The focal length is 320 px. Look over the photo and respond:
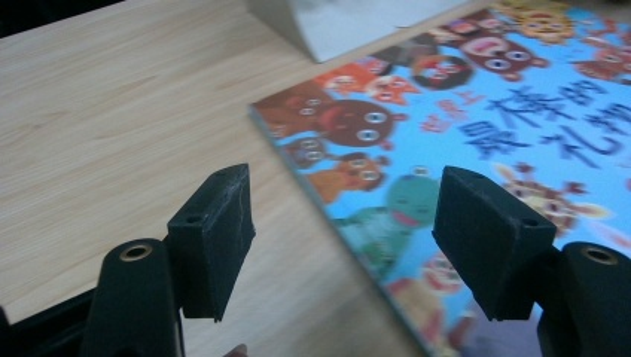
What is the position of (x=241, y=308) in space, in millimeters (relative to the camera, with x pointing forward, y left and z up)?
(141, 32, -57)

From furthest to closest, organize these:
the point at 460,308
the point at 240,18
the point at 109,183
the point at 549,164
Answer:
the point at 240,18 > the point at 109,183 > the point at 549,164 > the point at 460,308

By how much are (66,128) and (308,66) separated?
0.187 meters

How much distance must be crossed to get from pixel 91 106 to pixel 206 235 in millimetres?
246

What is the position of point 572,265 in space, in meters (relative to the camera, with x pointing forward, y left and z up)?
(0.062, -0.050, -0.017)

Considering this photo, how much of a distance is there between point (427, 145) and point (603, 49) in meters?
0.154

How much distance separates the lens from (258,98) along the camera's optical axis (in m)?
0.235

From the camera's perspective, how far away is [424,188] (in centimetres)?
16.0

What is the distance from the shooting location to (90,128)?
0.233m

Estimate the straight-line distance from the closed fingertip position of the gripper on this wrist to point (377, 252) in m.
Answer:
0.042

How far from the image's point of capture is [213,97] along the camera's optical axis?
24.2cm

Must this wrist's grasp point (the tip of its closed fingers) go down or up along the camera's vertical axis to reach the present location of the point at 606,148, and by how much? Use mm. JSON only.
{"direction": "up", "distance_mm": 23}

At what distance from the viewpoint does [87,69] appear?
287 mm

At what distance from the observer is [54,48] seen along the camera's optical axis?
32.0cm

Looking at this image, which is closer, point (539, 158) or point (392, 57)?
point (539, 158)

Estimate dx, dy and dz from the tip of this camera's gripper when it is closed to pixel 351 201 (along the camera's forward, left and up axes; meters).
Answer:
(0.046, -0.008, -0.004)

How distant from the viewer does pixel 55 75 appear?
0.940ft

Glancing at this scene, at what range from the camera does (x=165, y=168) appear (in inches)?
7.87

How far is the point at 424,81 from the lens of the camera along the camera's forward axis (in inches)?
8.39

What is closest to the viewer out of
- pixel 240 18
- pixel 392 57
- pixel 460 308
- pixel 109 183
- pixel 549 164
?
pixel 460 308

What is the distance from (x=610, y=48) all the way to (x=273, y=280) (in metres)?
0.266

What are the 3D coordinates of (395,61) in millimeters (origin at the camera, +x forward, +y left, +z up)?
(230, -57, 84)

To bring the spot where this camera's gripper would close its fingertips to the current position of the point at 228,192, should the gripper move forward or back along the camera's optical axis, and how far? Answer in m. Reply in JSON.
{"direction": "back", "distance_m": 0.029}

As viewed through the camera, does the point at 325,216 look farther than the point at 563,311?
Yes

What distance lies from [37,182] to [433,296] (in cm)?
24.0

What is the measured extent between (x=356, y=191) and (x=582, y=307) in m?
0.112
